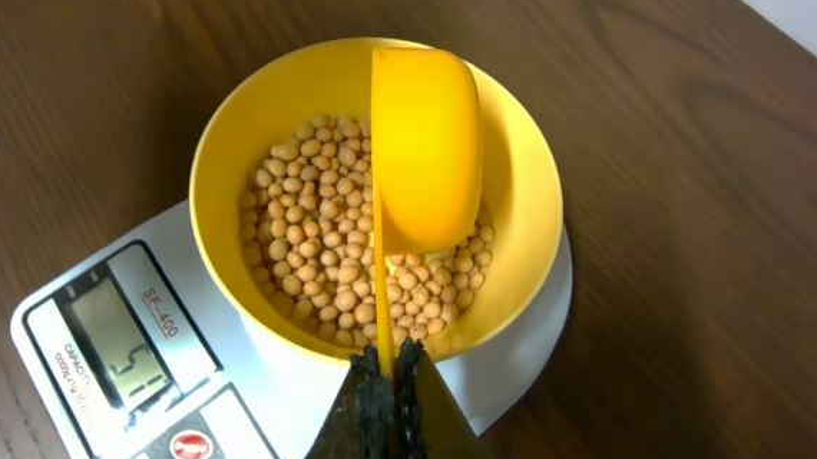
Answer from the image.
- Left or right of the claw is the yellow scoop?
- Right
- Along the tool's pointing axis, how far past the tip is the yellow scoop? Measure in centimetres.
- About 4.5 centimetres
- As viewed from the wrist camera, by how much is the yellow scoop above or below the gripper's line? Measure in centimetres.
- Up: 4.1 centimetres
